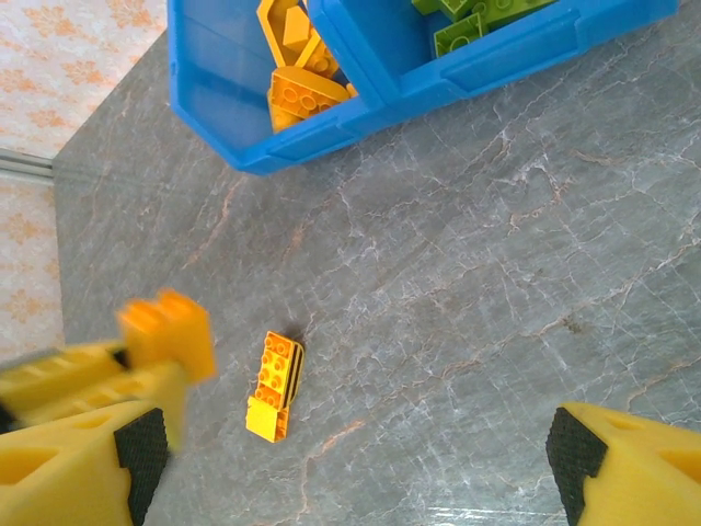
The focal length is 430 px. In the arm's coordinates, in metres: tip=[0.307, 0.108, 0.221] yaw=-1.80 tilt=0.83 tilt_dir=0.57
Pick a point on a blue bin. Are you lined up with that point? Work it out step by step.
Blue bin: at (504, 66)
Going straight down, the gripper lands at: (568, 340)
Offset right in the picture ≈ -0.017 m
Offset up in the picture ≈ 0.158 m
Picture right, in the arm's axes = (cos(yaw), sin(yaw)) = (cos(-1.80), sin(-1.80)) = (-0.227, -0.974)
Picture up, in the arm's axes = (-sin(yaw), cos(yaw)) = (0.974, -0.227)
Move = offset right × picture right + offset up × picture up = -0.017 × (-0.227, -0.974) + 0.158 × (0.974, -0.227) = (0.158, -0.019) m
Goal = tip + move = (0.307, 0.108) + (0.158, -0.019) = (0.465, 0.089) m
Distance to move = √(0.158² + (-0.019)²) = 0.159 m
Lined up (within 0.02 m)? 0.159 ≥ 0.02, so no
